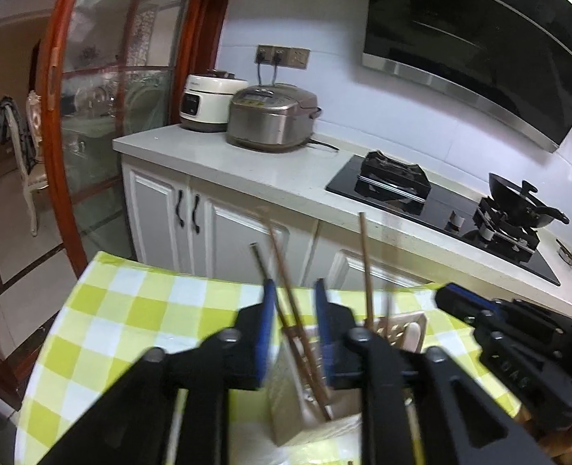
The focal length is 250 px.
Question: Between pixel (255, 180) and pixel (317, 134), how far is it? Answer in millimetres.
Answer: Estimated: 599 millimetres.

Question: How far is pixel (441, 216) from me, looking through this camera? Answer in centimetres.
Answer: Close to 57.8 centimetres.

